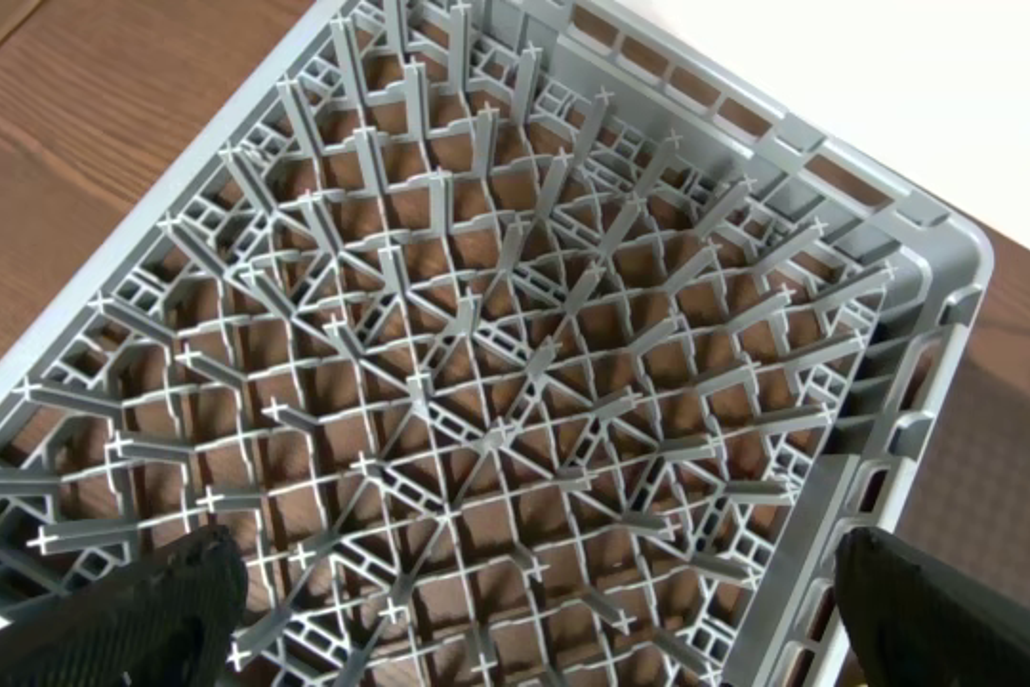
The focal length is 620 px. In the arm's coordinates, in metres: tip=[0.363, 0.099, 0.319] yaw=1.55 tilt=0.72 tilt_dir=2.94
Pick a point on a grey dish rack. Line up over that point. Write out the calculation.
Grey dish rack: at (512, 325)
Spot straight below the gripper: (454, 519)
Offset right in the picture: about 0.035 m
Offset up in the picture: about 0.131 m
Picture right, in the arm's axes = (cos(yaw), sin(yaw)) = (cos(1.55), sin(1.55)) = (0.021, 1.000)
Picture up, in the arm's axes = (-sin(yaw), cos(yaw)) = (-1.000, 0.021)
Move = offset right * picture right + offset up * picture up = 0.035 * (0.021, 1.000) + 0.131 * (-1.000, 0.021) = (-0.130, 0.038) m
Target = tip + move = (0.363, 0.099) + (-0.130, 0.038) = (0.233, 0.137) m
Distance to move = sqrt((-0.130)^2 + 0.038^2) = 0.135 m
Lined up before moving (within 0.02 m)? 0.135 >= 0.02, so no
